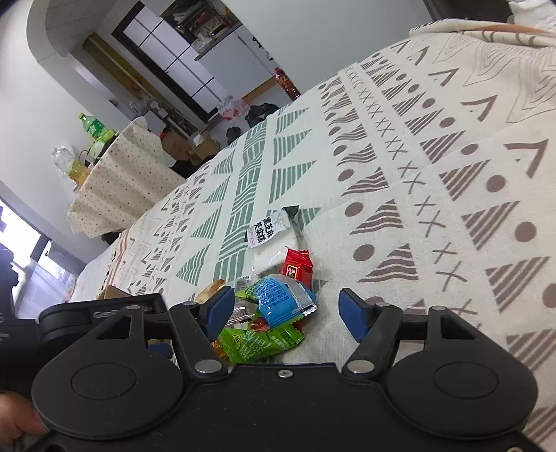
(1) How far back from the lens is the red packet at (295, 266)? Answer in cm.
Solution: 19 cm
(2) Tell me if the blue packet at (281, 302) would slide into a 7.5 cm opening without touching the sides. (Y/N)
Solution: Y
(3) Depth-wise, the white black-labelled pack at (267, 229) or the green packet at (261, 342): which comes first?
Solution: The green packet
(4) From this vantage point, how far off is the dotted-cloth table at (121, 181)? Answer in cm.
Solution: 84 cm
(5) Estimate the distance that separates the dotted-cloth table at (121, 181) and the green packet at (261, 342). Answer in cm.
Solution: 93 cm
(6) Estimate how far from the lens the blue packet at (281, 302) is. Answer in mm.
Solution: 168 mm
